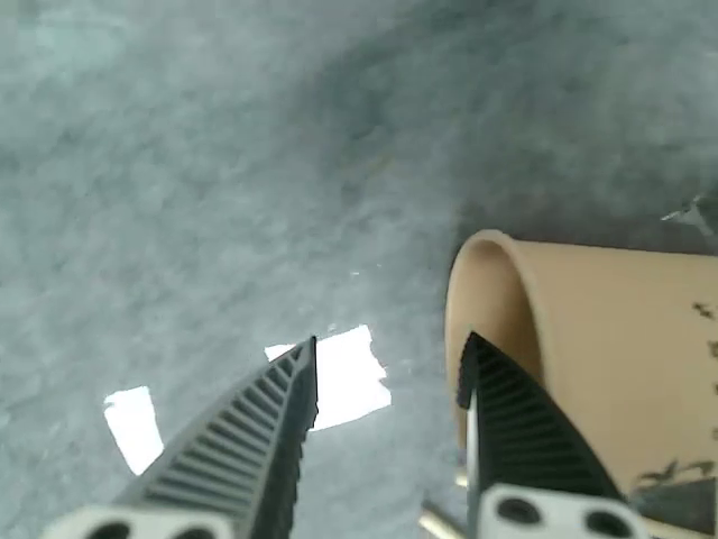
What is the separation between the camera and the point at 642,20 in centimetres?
14.5

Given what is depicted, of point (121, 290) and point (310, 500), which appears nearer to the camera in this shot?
point (121, 290)

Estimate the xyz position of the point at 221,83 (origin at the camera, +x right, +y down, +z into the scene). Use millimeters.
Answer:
(-41, -56, 154)

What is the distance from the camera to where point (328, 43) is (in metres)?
0.150

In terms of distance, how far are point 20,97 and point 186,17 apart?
59mm

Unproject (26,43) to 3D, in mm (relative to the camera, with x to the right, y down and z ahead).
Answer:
(-100, -69, 153)

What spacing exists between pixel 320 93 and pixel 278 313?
74 millimetres

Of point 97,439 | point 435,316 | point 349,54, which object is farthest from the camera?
point 97,439

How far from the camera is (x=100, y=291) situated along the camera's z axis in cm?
17.6

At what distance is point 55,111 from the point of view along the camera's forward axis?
0.159 meters

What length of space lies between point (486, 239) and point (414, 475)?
9.8 cm

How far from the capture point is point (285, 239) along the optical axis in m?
0.168

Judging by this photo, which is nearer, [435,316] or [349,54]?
[349,54]

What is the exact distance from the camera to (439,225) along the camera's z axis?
164mm

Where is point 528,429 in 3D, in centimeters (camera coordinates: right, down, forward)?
(3.2, 3.0, 9.5)

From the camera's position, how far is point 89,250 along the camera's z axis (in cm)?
17.2

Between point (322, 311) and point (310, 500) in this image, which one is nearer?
point (322, 311)

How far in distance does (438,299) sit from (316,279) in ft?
0.136

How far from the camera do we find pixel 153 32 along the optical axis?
0.495 ft

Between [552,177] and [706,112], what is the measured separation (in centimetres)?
4.7

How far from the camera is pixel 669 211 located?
0.525ft

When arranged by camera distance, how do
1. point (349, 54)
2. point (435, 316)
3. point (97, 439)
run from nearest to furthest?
point (349, 54)
point (435, 316)
point (97, 439)

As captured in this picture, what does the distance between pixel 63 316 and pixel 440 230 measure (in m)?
0.134
